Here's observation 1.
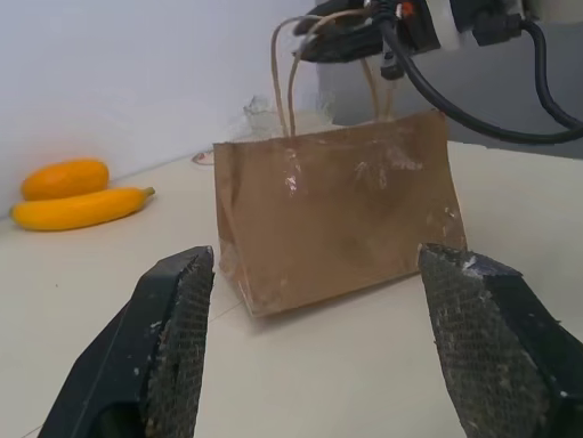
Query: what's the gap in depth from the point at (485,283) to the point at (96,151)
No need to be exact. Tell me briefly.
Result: by 59cm
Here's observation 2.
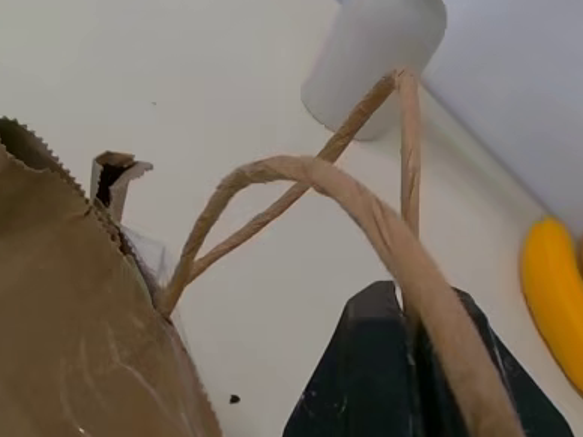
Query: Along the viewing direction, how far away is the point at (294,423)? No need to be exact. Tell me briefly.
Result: Roughly 7cm from the viewpoint.
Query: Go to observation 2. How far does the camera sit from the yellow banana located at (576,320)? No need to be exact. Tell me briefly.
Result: 39cm from the camera.
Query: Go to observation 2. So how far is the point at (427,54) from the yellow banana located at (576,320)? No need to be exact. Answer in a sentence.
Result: My estimate is 22cm.
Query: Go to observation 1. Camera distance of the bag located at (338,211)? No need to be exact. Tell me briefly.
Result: 34cm from the camera.
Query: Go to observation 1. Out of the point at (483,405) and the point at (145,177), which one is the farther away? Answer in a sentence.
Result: The point at (145,177) lies farther out.
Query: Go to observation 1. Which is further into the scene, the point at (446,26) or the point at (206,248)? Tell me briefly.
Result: Probably the point at (446,26).
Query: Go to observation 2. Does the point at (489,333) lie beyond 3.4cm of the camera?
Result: yes
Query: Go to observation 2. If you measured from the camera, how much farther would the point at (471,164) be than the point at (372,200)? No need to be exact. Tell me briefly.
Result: by 46cm
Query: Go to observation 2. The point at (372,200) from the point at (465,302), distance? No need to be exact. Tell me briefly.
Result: About 2cm apart.
